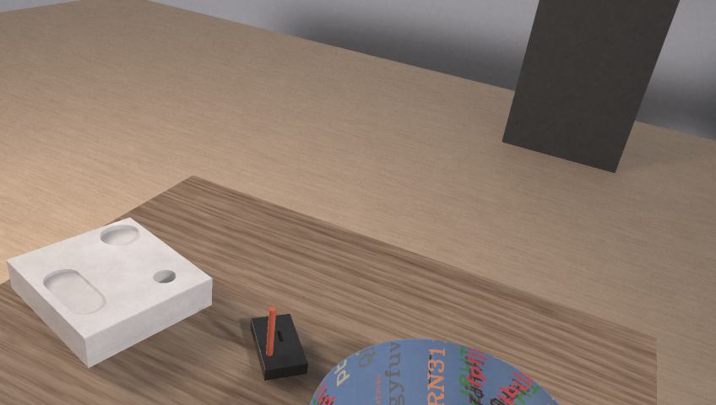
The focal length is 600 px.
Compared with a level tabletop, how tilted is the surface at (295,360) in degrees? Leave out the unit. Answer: 1
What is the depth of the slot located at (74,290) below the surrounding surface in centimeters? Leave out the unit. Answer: 0.5
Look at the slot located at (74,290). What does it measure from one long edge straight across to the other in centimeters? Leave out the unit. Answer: 3.9
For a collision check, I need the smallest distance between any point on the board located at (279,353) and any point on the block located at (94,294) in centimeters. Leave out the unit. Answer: 6.2
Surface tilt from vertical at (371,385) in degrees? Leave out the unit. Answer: 31
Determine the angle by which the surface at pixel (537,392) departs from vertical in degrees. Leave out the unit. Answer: 15
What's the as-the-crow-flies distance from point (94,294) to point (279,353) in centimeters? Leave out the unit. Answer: 21.4
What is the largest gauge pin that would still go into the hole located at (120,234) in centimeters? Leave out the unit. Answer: 4.8
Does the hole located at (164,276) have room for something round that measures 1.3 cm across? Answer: yes
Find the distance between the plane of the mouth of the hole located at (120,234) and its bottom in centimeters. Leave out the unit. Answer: 0.7
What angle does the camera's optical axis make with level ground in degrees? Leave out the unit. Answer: 29
